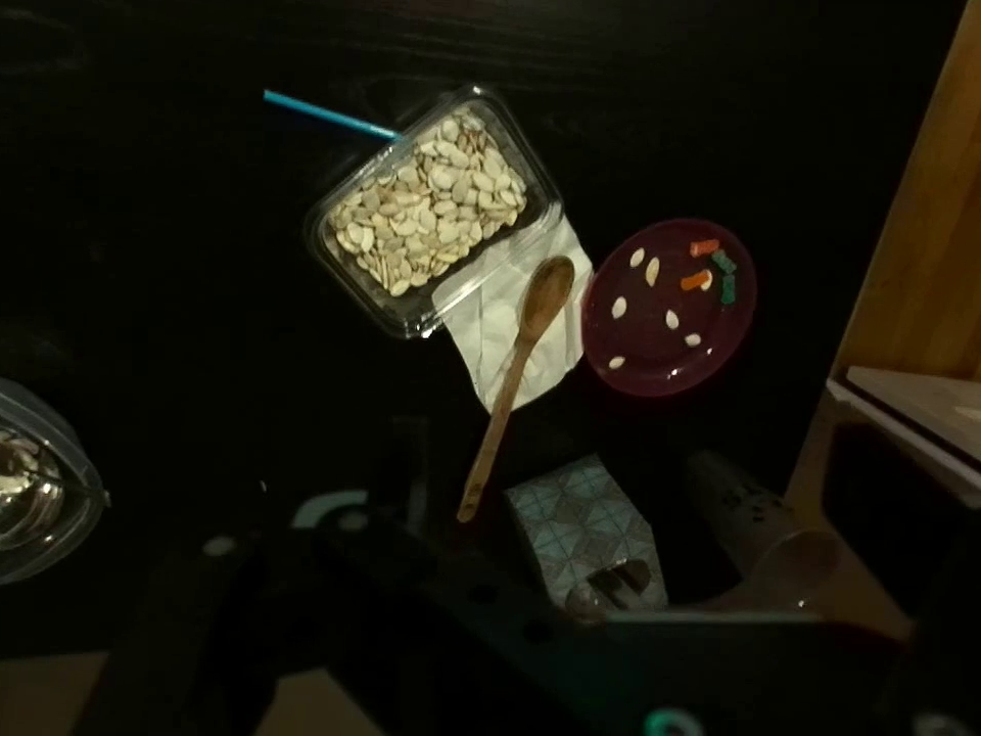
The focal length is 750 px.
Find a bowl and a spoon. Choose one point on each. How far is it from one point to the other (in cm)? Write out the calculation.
Bowl: pixel (31, 414), depth ≈ 54.9 cm
Spoon: pixel (516, 370), depth ≈ 73.3 cm
Gap across the image ≈ 36.6 cm
Depth gap = 73.3 - 54.9 = 18.4 cm
Total distance = √(gap across the image² + depth gap²) = √(36.6² + 18.4²) = 41.0 cm
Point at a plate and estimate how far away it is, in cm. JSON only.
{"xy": [644, 359], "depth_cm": 77.8}
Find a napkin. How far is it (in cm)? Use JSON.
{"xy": [491, 317], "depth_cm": 70.3}
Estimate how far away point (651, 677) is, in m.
0.075
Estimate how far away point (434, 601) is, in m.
0.090
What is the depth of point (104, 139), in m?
0.558
